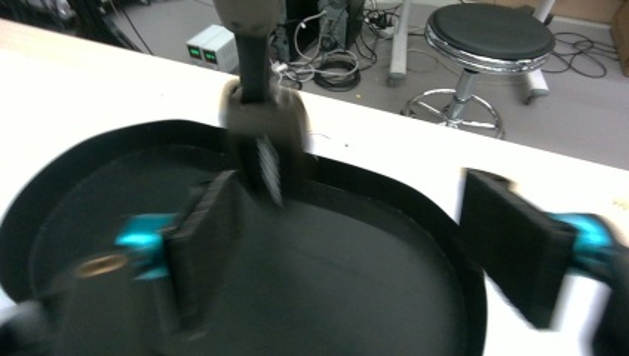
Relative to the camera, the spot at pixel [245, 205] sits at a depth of 239 millimeters.
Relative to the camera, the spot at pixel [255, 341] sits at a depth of 179 millimeters.
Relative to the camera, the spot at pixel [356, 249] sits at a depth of 215 millimeters.
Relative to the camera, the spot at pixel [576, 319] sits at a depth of 187 millimeters.
